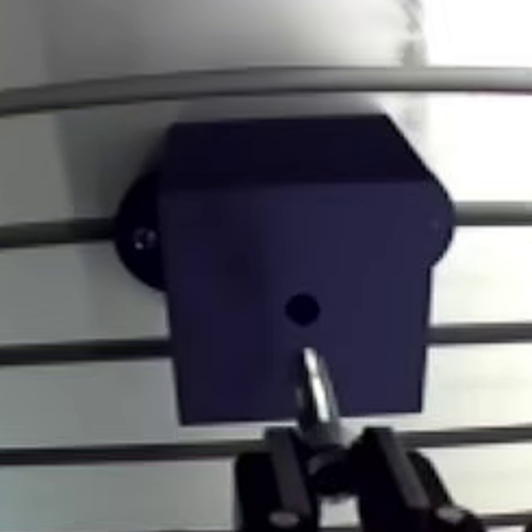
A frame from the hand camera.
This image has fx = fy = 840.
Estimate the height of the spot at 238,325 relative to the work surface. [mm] roughly 70 mm
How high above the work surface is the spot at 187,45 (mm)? roughly 0 mm
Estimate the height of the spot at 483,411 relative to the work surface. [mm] roughly 0 mm
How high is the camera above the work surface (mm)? roughly 275 mm
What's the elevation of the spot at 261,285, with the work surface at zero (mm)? roughly 70 mm
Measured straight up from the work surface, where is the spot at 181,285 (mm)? roughly 71 mm
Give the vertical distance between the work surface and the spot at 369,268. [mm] roughly 70 mm
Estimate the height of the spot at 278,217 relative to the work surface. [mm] roughly 70 mm
